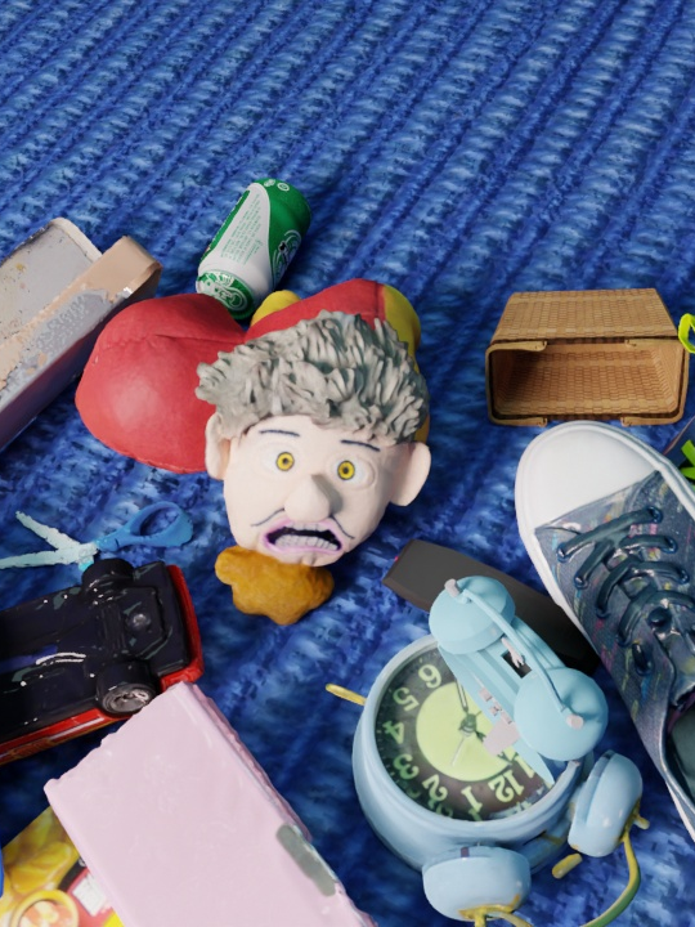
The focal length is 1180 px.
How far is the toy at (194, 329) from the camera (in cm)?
71.7
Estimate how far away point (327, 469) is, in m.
0.592
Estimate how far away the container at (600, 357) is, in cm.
70.3
